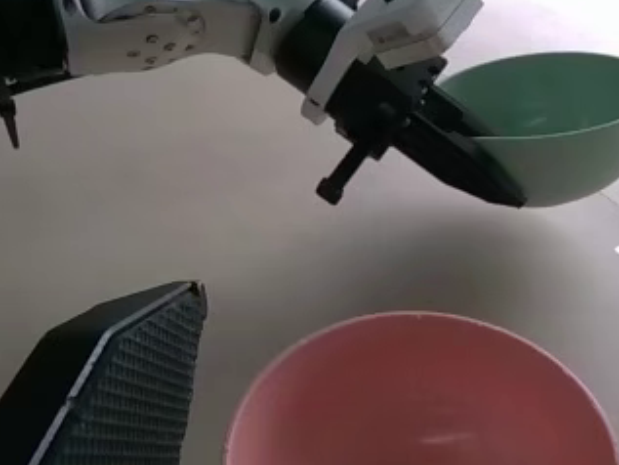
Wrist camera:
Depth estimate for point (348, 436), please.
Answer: 299 mm
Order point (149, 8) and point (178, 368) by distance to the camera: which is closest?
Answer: Point (178, 368)
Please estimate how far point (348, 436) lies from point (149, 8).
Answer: 206 mm
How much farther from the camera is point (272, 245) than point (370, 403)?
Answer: 113 mm
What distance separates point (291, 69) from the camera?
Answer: 379 mm
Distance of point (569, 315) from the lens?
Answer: 372 mm
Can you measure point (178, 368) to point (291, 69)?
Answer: 302 mm
